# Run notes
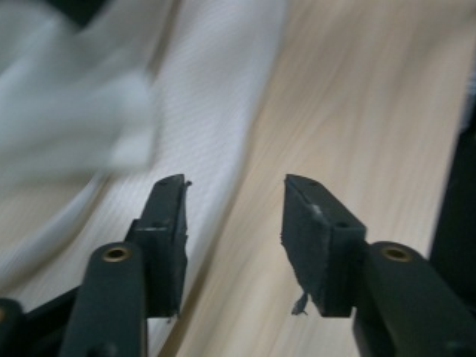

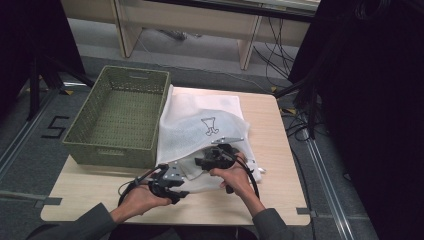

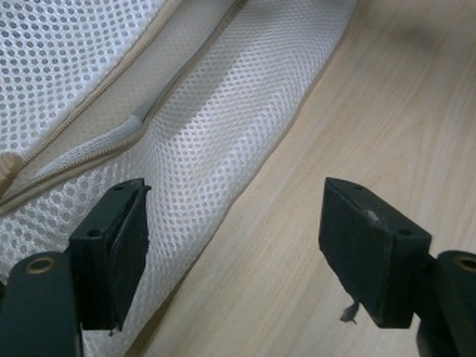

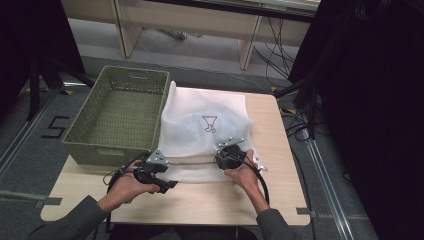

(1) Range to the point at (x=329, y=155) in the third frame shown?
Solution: I'd estimate 7.6 inches.
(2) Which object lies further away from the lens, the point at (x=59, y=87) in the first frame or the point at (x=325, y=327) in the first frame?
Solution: The point at (x=59, y=87) in the first frame is farther.
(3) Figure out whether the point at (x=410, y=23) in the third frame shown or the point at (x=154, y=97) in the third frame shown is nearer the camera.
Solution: That's the point at (x=154, y=97) in the third frame shown.
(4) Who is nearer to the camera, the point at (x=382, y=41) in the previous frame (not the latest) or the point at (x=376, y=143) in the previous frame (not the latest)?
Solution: The point at (x=376, y=143) in the previous frame (not the latest), it seems.
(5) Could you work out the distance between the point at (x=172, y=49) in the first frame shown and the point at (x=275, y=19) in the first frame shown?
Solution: That's roughly 2.9 inches.
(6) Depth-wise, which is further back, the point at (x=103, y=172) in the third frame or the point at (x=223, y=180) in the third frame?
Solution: The more distant is the point at (x=223, y=180) in the third frame.
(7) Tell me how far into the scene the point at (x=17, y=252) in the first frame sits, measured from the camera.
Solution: 5.2 inches or so.
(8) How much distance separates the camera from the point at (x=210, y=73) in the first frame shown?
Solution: About 7.3 inches from the camera.
